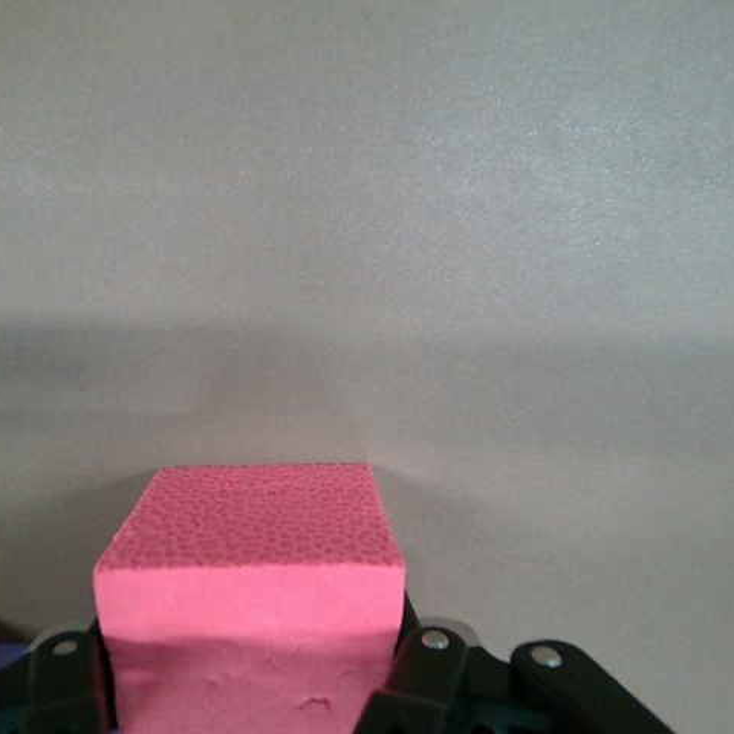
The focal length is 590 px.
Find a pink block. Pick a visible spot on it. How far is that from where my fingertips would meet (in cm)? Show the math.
Where the fingertips would meet: pixel (264, 584), depth ≈ 16.4 cm
Pink block: pixel (250, 581), depth ≈ 10.6 cm
Forward = object depth − fingertip depth = 10.6 − 16.4 = -5.8 cm
Right of the fingertips ≈ 0.1 cm
Down from the fingertips ≈ -2.1 cm
Total distance = √(forward² + right² + down²) = √((-5.8)² + 0.1² + (-2.1)²) = 6.2 cm
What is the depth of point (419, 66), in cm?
14.9
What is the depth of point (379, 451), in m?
0.164
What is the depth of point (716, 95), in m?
0.152
